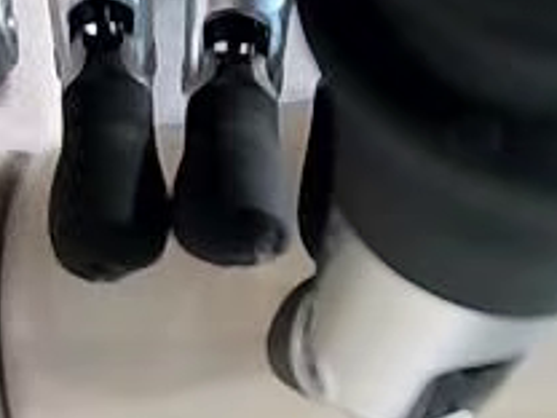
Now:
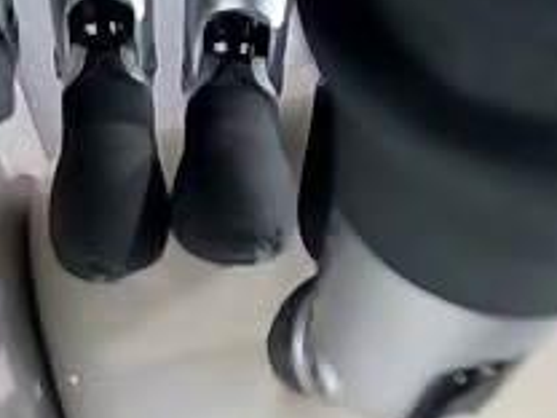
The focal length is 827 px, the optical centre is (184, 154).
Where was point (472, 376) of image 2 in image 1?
on the gripper
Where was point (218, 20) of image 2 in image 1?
on the gripper
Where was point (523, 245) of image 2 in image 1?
on the gripper
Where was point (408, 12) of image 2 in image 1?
on the gripper
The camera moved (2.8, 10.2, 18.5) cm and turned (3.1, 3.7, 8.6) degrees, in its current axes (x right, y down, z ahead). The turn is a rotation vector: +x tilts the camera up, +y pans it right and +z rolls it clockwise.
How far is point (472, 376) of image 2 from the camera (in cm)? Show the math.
Same point in image 1: it moves with the camera, so can't triangulate
Depth by eye ≈ 9.9 cm
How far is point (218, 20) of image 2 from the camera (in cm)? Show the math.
Same point in image 1: it moves with the camera, so can't triangulate
Depth by eye ≈ 14.0 cm
